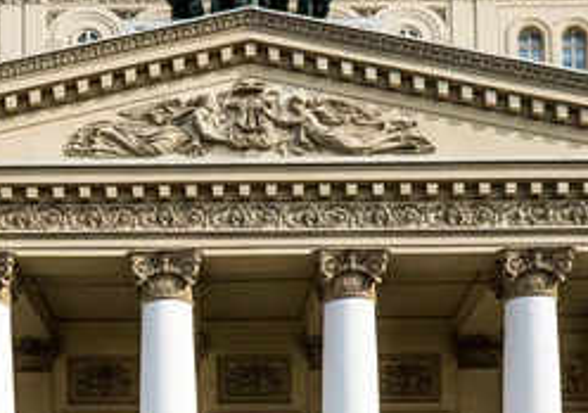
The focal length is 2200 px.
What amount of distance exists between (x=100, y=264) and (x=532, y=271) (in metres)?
8.15

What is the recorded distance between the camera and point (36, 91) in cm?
4128

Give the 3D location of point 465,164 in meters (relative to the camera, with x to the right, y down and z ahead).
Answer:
(3.22, -0.78, 41.30)

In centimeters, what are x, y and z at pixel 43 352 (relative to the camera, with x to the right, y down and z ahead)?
(-554, 323, 4859)

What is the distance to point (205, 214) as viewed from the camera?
41.5m

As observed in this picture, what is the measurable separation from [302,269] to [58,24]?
13.5 m

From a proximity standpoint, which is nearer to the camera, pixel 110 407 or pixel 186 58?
pixel 186 58

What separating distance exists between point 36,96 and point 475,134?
8.31 meters

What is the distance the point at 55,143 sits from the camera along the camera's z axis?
41.6m

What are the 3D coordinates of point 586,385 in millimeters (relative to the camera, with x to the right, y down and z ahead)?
(6562, 4013, 49362)

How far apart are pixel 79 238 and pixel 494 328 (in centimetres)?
1163

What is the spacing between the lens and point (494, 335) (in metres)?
49.2

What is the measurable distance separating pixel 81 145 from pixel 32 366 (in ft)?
28.8

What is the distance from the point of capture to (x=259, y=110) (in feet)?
137

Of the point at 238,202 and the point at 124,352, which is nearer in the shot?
the point at 238,202

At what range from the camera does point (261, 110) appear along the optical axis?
137 feet

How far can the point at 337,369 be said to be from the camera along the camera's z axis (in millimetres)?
41096

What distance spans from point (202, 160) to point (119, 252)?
7.66 ft

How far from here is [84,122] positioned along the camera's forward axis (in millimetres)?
41632

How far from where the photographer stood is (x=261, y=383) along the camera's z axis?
49650 mm
